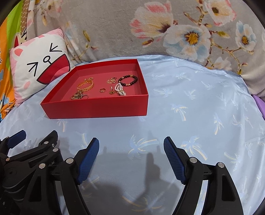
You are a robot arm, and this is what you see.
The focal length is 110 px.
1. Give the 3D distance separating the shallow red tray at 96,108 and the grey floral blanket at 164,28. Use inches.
~16.0 inches
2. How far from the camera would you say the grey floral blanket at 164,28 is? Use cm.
~32.7 centimetres
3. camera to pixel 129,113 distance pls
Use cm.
~20.3 centimetres
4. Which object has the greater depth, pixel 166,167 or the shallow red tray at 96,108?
the shallow red tray at 96,108
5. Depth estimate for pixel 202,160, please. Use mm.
~124 millimetres
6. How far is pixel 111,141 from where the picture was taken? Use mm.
~163 millimetres
